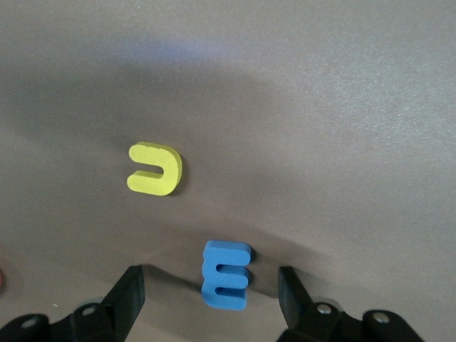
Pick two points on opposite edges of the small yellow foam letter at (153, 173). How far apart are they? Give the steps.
Real span ≈ 2.3 cm
Edges: (150, 194), (158, 145)
Span in the image = √((158 - 150)² + (194 - 145)²) = 50 px
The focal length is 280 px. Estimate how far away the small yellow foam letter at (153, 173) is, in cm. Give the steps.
Distance from the camera = focal length × real span / span in the image = 280 × 2.3 / 50 = 12.9 cm
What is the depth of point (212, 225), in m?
0.139
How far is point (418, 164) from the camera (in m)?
0.124
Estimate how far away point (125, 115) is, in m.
0.127
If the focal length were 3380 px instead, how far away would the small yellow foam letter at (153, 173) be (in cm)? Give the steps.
Distance from the camera = focal length × real span / span in the image = 3380 × 2.3 / 50 = 155.5 cm
